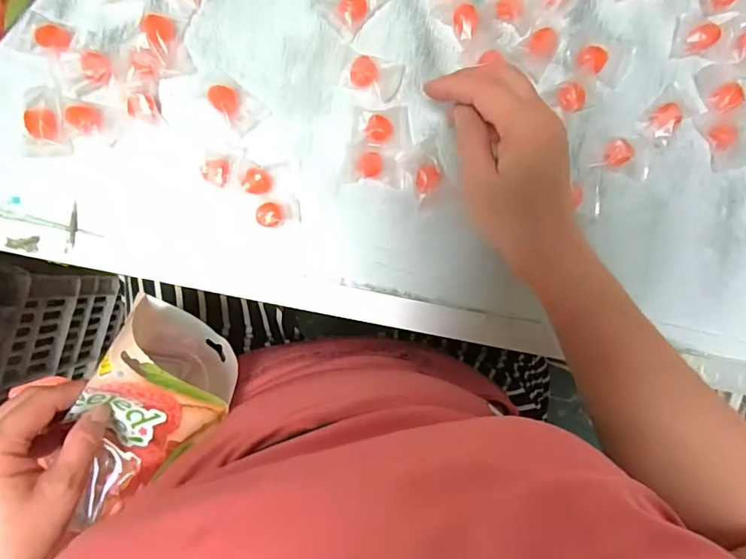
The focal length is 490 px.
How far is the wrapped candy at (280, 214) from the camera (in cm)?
36.9
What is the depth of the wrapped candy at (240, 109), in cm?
36.7
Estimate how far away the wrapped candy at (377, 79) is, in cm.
37.5
